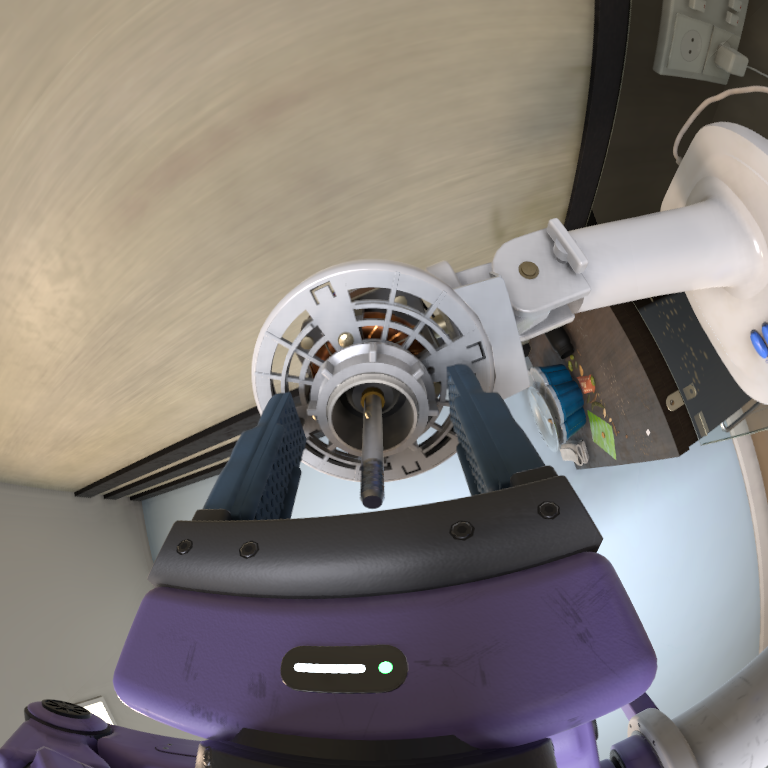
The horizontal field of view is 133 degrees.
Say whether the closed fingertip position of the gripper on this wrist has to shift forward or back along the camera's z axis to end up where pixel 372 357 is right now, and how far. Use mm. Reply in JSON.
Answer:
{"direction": "back", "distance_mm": 19}

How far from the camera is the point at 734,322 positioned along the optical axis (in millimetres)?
183

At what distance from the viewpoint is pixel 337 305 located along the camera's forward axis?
143 millimetres

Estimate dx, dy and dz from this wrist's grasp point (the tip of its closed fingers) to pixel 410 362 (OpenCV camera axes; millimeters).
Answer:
(17, -19, -8)

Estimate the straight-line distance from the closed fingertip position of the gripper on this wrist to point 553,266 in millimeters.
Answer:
130

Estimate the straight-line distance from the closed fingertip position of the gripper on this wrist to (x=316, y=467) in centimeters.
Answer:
6.1

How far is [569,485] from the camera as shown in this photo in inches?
2.37

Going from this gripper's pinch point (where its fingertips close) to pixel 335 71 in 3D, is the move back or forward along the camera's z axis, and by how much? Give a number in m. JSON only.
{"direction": "forward", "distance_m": 0.033}

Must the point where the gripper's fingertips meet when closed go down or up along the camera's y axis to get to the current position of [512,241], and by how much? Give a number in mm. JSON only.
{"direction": "up", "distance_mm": 95}

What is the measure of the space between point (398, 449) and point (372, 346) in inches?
2.03

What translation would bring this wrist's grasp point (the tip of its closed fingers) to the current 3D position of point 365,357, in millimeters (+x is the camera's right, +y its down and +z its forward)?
(-2, -21, -14)

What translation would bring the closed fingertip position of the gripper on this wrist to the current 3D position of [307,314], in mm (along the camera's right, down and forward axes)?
(-115, -119, 350)

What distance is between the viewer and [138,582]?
1.041 metres

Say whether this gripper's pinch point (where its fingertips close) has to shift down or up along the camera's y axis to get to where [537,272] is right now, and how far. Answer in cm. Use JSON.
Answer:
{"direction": "up", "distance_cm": 7.3}

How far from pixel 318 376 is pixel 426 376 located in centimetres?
4.9

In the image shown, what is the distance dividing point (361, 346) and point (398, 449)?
0.170 feet

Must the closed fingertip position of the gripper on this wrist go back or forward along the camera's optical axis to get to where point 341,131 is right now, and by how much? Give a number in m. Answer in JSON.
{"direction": "forward", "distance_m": 0.092}

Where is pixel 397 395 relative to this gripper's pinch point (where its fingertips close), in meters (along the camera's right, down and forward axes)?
(0.012, -0.004, 0.010)

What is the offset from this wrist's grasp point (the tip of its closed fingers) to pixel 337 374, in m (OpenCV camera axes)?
(-0.014, -0.014, -0.016)

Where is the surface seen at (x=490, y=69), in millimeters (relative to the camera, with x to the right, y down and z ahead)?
(102, -300, 203)
